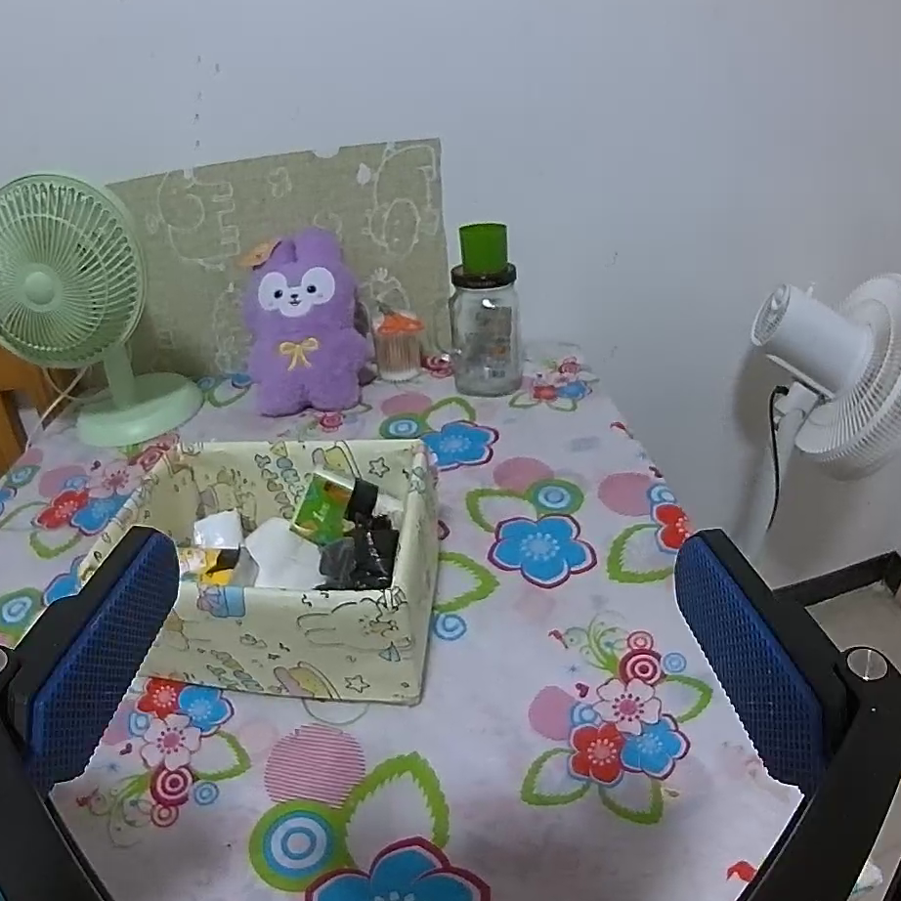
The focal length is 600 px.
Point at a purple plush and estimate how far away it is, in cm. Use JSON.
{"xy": [308, 347], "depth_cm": 64.6}
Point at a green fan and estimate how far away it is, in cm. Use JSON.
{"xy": [52, 259], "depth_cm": 49.5}
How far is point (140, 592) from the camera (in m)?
0.089
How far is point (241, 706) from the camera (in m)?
0.308
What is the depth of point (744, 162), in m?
0.707
